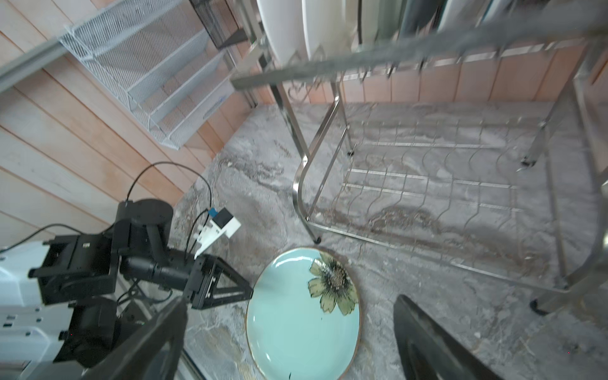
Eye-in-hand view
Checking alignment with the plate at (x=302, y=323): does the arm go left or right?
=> Going by the photo, right.
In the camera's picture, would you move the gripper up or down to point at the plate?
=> Down in the wrist-cam view.
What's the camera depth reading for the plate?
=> It's 35.9 cm away.
